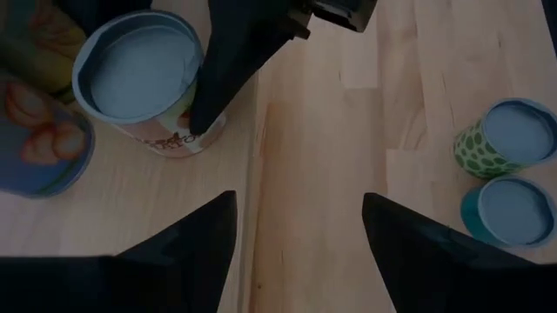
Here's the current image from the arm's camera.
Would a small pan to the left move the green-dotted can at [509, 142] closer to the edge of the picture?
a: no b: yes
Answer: b
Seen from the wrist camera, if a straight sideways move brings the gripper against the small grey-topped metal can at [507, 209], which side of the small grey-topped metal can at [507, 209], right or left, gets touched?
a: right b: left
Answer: b
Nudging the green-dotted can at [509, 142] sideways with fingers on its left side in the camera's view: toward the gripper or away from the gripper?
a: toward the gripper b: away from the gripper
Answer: b
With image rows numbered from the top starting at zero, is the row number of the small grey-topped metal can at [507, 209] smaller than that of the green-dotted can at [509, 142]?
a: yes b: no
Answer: b
